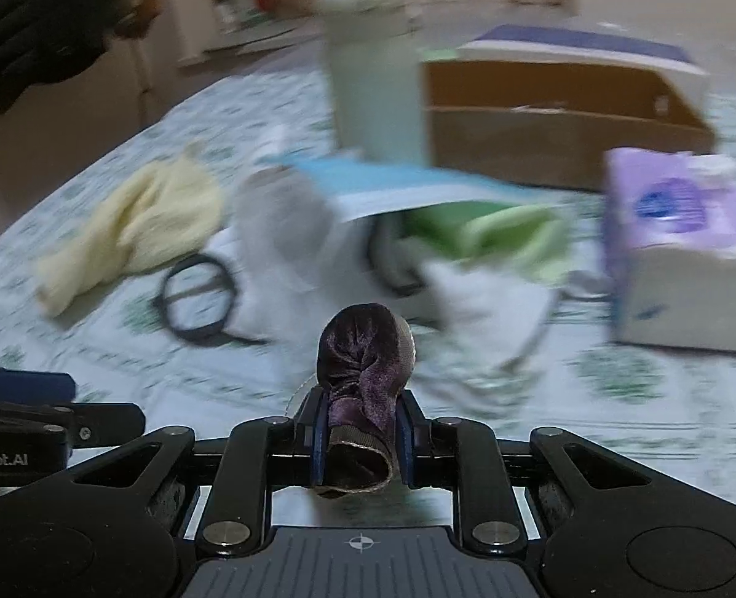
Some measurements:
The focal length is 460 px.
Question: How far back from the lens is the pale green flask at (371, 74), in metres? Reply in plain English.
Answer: Relative to the camera, the pale green flask at (371, 74) sits at a depth of 0.264 m.

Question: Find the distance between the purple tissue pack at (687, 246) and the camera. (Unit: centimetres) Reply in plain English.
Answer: The purple tissue pack at (687, 246) appears at a camera distance of 17.6 cm.

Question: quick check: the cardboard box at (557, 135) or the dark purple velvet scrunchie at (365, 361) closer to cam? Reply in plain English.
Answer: Looking at the cardboard box at (557, 135) and the dark purple velvet scrunchie at (365, 361), the camera sits closer to the dark purple velvet scrunchie.

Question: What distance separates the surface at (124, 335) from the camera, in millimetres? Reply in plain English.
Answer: The camera sees the surface at (124, 335) at a depth of 285 mm.

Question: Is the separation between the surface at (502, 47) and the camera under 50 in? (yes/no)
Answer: yes

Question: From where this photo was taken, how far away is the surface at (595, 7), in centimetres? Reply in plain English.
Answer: Relative to the camera, the surface at (595, 7) sits at a depth of 104.8 cm.

